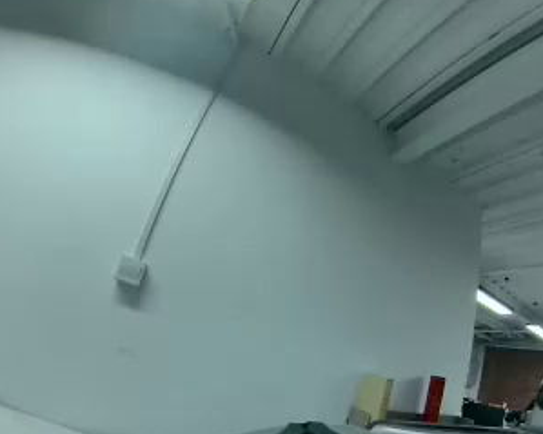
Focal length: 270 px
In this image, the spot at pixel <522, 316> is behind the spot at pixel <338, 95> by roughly 127 cm.
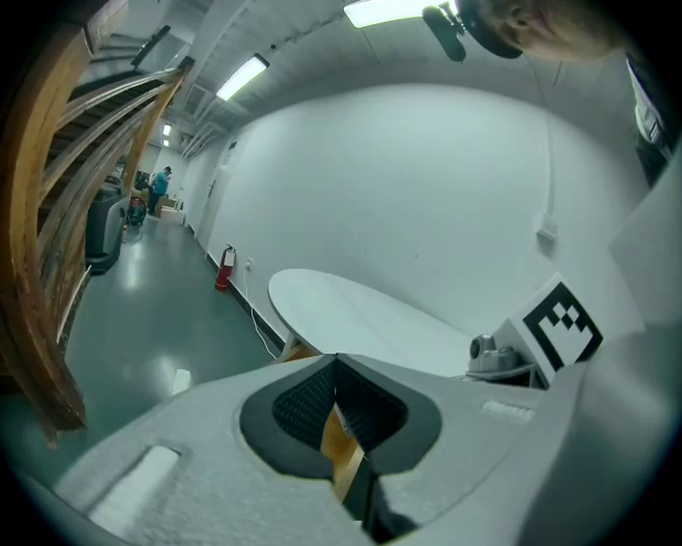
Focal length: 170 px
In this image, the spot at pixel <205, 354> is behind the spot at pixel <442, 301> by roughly 12 cm.
